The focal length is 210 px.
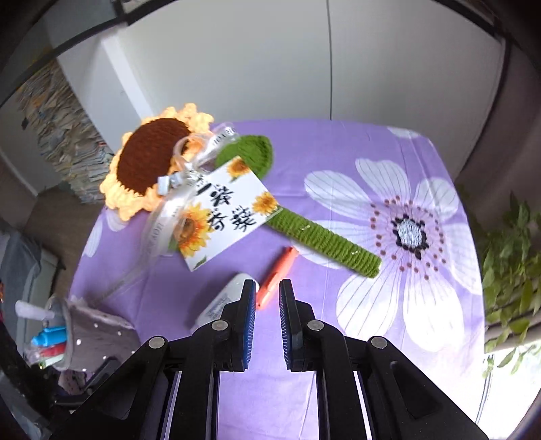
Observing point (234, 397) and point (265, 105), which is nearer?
point (234, 397)

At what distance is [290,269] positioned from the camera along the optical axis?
198 mm

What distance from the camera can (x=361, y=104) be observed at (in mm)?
439

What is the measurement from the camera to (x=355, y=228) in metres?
0.207

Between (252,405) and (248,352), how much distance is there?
0.129 m

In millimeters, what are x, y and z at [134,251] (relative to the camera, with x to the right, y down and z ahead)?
(-181, 27, 237)

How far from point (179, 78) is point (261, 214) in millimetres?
520

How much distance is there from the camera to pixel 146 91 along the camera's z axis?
445 mm

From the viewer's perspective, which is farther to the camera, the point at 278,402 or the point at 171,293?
the point at 171,293

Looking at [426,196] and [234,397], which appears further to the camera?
[426,196]

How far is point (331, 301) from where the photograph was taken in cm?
17.7

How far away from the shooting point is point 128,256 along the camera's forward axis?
0.768 feet

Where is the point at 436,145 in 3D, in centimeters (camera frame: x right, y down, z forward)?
(54.1, -28.0, 46.8)

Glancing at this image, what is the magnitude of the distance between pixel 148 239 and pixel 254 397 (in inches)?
7.27

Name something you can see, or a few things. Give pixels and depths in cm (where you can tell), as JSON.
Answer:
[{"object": "crocheted sunflower", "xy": [151, 159], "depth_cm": 22.8}, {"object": "purple flowered bench", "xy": [338, 152], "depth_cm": 26.6}, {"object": "printed card", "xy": [222, 210], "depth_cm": 20.9}, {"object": "white tube", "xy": [224, 301]}, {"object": "orange pen", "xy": [276, 276]}]

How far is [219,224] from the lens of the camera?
0.670ft

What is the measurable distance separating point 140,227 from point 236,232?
161 mm

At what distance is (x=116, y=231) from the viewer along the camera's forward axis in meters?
0.261
